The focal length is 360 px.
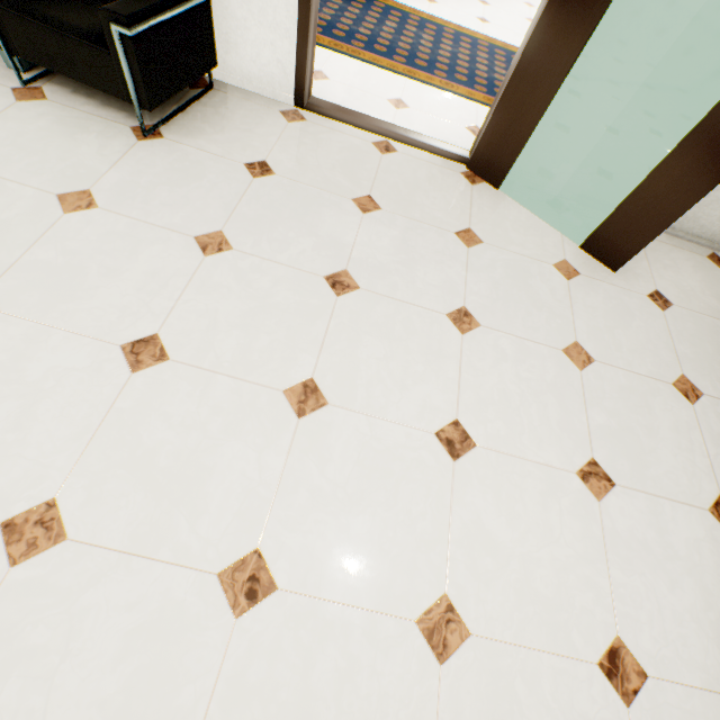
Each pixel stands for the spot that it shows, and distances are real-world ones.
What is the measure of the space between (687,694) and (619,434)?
107 centimetres

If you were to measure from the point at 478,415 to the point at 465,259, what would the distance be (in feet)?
3.67

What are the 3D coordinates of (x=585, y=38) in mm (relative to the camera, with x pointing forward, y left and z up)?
(2066, -1295, 1844)

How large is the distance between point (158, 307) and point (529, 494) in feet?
6.53

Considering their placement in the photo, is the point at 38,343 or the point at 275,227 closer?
the point at 38,343

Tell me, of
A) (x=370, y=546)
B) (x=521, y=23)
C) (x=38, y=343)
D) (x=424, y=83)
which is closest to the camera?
(x=370, y=546)

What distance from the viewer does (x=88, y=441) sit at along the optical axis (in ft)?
4.63

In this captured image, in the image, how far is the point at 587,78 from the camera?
2.38 m

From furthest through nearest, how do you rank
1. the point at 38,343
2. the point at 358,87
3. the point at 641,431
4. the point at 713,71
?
the point at 358,87 > the point at 713,71 > the point at 641,431 > the point at 38,343

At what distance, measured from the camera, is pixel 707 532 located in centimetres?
179

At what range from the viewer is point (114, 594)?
121cm

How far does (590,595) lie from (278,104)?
12.0 ft

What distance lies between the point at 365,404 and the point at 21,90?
2.97 metres

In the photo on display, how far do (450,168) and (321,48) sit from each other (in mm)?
1890

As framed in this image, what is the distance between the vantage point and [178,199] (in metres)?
2.13

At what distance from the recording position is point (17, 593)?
1.16 metres

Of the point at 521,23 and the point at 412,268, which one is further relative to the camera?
the point at 521,23

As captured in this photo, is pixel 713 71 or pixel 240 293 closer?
pixel 240 293

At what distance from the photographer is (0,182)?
1.92 m

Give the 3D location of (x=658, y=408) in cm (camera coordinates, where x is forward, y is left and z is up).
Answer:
(212, -176, -29)

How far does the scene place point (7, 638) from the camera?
1.10 m

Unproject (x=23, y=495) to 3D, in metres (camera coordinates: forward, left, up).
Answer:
(1.28, 1.20, -0.48)

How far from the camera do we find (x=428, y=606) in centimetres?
138
